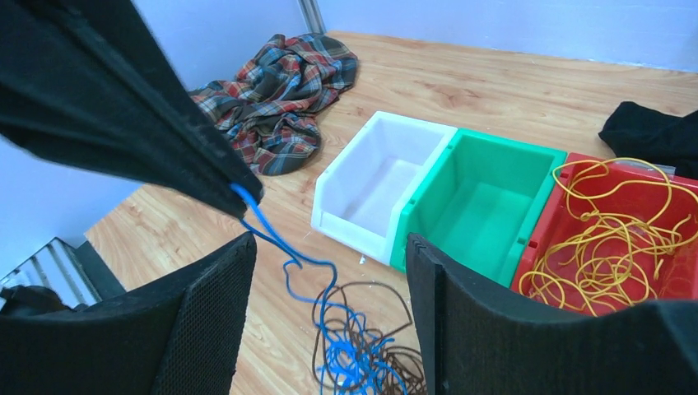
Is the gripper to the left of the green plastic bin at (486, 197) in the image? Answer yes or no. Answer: yes
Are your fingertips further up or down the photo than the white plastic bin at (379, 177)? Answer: In the photo, the fingertips appear further down.
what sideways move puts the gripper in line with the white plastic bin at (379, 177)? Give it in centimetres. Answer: I'd say 5.4 cm right.
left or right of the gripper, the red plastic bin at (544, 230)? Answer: Right!
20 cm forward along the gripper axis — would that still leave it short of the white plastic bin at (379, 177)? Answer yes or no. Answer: yes
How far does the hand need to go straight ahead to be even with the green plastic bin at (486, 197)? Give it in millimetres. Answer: Approx. 206 mm.
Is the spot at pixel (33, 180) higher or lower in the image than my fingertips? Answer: In the image, the spot at pixel (33, 180) appears higher than the fingertips.
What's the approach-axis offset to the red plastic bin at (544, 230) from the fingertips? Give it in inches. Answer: It's 3.9 in.
